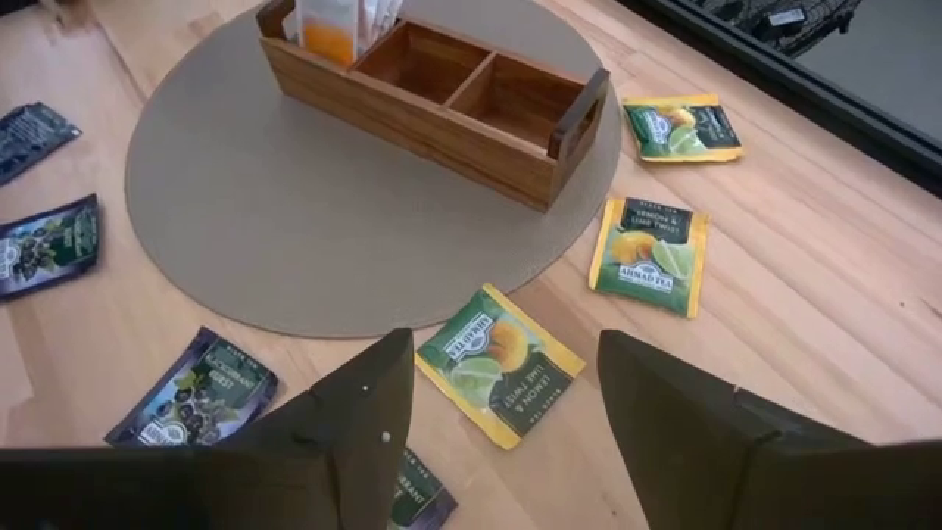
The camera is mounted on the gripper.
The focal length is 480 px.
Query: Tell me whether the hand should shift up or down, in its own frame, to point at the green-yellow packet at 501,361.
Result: down
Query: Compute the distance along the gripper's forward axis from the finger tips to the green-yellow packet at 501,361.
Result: 139 millimeters
